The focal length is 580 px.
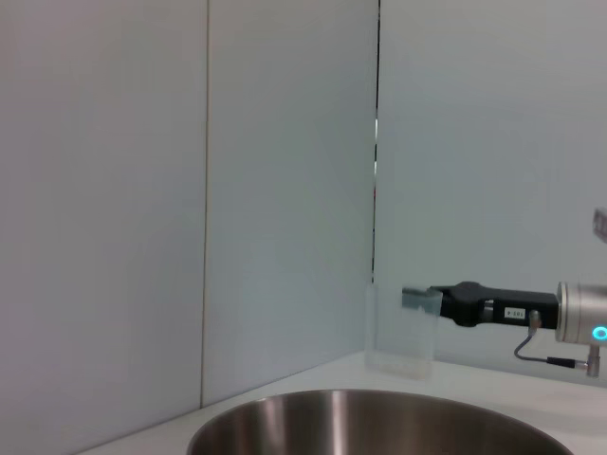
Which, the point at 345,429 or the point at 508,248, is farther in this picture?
the point at 508,248

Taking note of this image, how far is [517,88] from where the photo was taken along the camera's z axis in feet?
2.74

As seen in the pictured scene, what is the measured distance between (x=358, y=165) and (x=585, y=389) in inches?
17.83

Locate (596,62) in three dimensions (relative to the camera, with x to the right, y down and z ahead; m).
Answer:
(0.399, -0.224, 0.778)

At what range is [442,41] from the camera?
2.952 feet

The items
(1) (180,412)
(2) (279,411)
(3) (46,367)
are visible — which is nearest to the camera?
(2) (279,411)

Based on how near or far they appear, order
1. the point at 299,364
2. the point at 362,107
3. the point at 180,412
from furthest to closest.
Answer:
the point at 362,107 → the point at 299,364 → the point at 180,412

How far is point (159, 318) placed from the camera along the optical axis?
0.61 m

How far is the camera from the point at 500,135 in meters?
0.85

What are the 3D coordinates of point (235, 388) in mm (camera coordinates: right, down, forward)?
(-75, 195, 713)

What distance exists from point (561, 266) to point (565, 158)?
15.0 centimetres

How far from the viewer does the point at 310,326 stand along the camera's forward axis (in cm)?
84.2

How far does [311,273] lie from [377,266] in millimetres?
180

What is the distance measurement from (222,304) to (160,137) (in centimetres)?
21.2

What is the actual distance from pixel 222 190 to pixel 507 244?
0.44m

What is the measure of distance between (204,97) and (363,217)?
0.39 m

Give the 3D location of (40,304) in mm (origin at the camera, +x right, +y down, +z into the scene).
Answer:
(-223, 65, 507)

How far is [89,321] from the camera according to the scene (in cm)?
54.7

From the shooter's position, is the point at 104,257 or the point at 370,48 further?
the point at 370,48

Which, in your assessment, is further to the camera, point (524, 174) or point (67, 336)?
point (524, 174)

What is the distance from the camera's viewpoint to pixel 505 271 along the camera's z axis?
0.86 m

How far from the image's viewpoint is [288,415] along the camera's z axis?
0.41 meters

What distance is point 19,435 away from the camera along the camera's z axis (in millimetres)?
493
